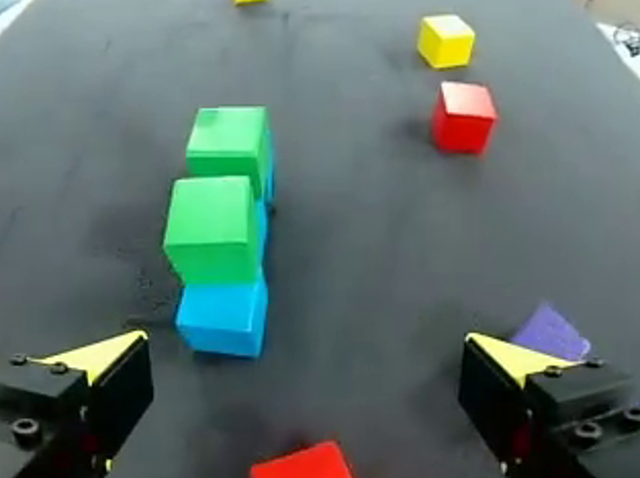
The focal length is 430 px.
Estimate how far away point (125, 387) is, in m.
0.085
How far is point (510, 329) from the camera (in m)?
0.177
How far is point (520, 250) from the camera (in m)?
0.205
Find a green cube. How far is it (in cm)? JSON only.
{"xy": [209, 244], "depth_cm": 14.4}
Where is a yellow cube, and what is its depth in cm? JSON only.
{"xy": [444, 41], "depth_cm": 28.8}
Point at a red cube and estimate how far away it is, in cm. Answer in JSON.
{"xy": [463, 121], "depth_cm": 23.3}
